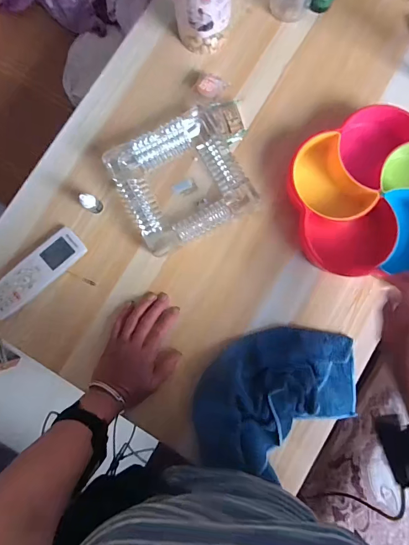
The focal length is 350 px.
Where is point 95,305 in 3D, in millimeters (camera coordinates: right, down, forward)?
(-165, 48, 546)

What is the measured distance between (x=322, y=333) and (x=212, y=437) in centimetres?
21.8

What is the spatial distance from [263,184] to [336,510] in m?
0.737

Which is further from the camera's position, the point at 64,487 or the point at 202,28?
the point at 202,28

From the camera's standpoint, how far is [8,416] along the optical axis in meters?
1.238

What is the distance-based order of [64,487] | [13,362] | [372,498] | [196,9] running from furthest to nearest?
1. [13,362]
2. [372,498]
3. [196,9]
4. [64,487]

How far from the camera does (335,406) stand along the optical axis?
525mm

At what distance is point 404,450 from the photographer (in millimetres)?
400

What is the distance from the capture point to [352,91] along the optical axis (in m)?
0.559

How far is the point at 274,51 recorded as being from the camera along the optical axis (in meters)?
0.565

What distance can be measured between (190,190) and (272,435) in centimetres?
38.4

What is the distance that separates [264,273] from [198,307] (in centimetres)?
11.4

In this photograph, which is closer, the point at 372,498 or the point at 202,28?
the point at 202,28

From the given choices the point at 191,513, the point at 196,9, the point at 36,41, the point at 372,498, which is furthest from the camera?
the point at 36,41

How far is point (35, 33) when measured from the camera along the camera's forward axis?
3.188ft

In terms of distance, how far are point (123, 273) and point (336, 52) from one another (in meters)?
0.509

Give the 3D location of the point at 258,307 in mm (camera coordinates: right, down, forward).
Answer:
(83, 53, 540)

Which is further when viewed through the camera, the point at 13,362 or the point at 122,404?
the point at 13,362

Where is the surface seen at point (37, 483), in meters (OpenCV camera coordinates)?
(-0.144, 0.181, 0.321)

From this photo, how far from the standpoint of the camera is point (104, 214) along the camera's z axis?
21.79 inches

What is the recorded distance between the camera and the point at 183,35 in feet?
1.816

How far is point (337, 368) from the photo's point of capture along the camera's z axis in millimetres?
524

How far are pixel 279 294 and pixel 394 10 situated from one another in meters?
0.525
